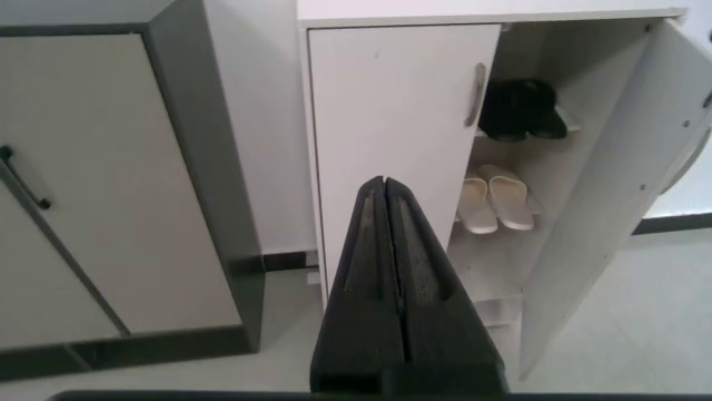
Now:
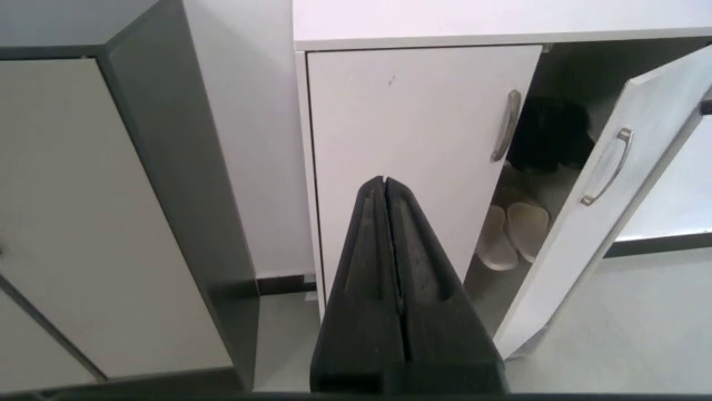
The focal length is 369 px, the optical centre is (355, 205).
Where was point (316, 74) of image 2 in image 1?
[316, 49]
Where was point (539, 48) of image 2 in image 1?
[498, 27]
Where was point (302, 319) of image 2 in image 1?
[303, 294]
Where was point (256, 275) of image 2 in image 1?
[262, 251]
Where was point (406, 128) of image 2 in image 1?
[391, 96]
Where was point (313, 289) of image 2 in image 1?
[315, 268]
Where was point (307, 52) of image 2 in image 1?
[309, 30]
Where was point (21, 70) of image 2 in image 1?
[83, 45]
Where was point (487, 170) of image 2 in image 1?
[462, 138]
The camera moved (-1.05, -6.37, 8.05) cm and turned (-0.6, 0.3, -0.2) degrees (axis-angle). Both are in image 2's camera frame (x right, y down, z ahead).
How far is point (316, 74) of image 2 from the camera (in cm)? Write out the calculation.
In image 1: (316, 49)
Lens distortion: small
Corrected for the turn = (316, 49) rotated by (0.6, -0.3, 0.2) degrees = (314, 44)
Shift in y = 44 - 74 = -30 px
Pixels from centre = 44 - 205 = -161 px
Depth = (focal length * move down - pixels from centre * move ahead) / shift = (369 * (-6.37) - (-161) * 8.05) / (-30) = (-2350.53 - (-1296.05)) / (-30) = -1054.48 / (-30) = 35.1 cm
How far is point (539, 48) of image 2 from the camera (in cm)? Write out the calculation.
In image 1: (498, 27)
Lens distortion: small
Corrected for the turn = (498, 27) rotated by (0.6, -0.3, 0.2) degrees = (497, 23)
Shift in x = 497 - 539 = -42 px
Pixels from centre = 497 - 355 = 142 px
Depth = (focal length * move right - pixels from centre * move ahead) / shift = (369 * (-1.05) - 142 * 8.05) / (-42) = (-387.45 - 1143.1) / (-42) = -1530.55 / (-42) = 36.4 cm
